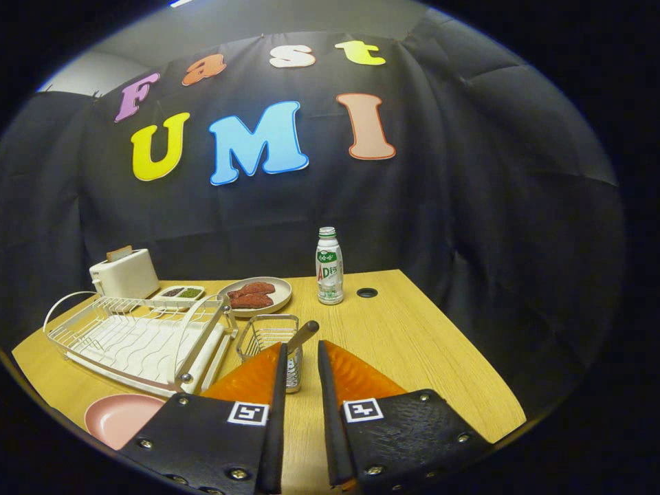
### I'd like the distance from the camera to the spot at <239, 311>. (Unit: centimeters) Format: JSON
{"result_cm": 43}

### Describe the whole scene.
A fisheye view looks across a light wooden table, with two orange and black gripper jaws in the foreground. On the table are a white dish rack, a pink dish, a wire basket, a toaster with bread in it, a plate of reddish-brown food and a white and green bottle. Behind it hangs a black curtain with colourful letters spelling "Fast UMI".

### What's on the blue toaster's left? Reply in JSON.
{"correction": "The toaster is white, not blue.", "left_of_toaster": "only the dark curtain is clearly visible"}

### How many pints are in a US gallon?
Eight pints

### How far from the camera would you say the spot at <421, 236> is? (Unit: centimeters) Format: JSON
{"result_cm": 73}

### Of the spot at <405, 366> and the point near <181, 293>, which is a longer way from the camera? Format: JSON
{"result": "point near <181, 293>"}

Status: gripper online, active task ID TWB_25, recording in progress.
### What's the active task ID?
The active task ID is TWB_25.

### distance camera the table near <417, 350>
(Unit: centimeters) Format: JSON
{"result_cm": 31}

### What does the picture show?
A two-jawed gripper reaches over a wooden table holding a dish rack, a toaster, a plate of food and a bottle, in front of a black curtain with colourful letters.

